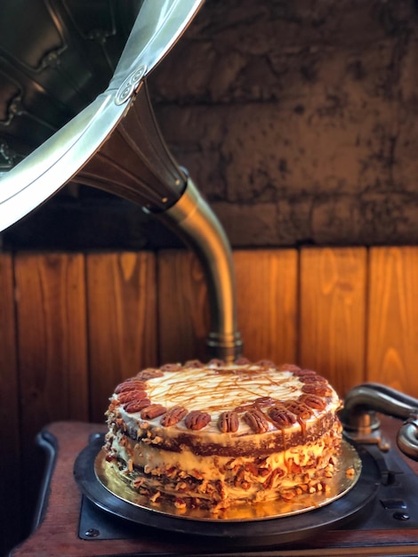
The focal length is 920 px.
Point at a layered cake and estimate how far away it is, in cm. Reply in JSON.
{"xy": [223, 433], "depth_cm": 85.2}
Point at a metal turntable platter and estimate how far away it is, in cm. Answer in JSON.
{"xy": [237, 520], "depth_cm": 83.7}
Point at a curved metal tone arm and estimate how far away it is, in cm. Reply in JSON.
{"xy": [213, 266], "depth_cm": 112.4}
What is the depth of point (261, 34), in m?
1.20
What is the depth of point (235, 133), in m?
1.22
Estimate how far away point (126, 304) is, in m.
1.21
